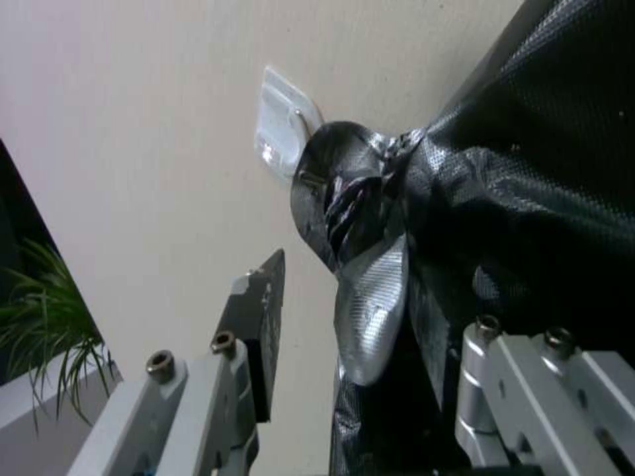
Q: Tell me the distance between the spot at pixel (396, 157) and the hook at (281, 126).
(a) 20.7 cm
(b) 9.4 cm
A: (b)
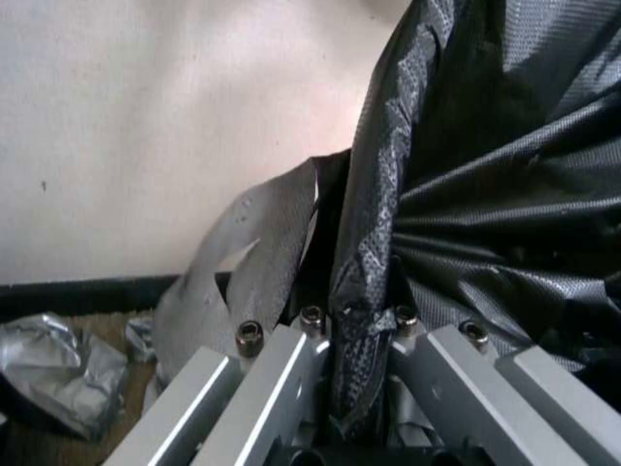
Q: Tell me the distance between the spot at pixel (45, 114) and the spot at pixel (96, 441).
(a) 56.3 cm
(b) 11.8 cm
(c) 5.4 cm
(d) 25.8 cm
A: (d)
